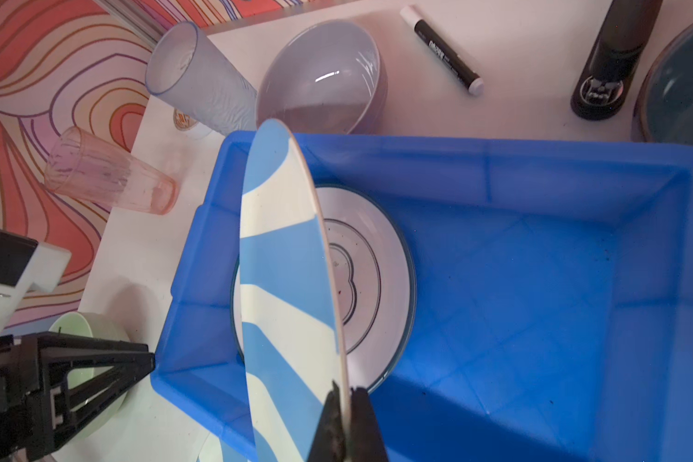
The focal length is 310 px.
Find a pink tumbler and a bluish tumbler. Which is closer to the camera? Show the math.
Pink tumbler: at (110, 172), depth ≈ 40.6 cm
Bluish tumbler: at (200, 82), depth ≈ 32.6 cm
Comparison: 32.6 < 40.6
Closer to the camera: bluish tumbler
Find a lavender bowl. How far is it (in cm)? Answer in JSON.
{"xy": [325, 78], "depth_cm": 40.1}
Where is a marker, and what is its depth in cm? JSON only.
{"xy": [443, 50], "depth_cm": 32.9}
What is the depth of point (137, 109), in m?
0.657
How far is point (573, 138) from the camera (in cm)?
26.9
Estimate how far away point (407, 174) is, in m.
0.267
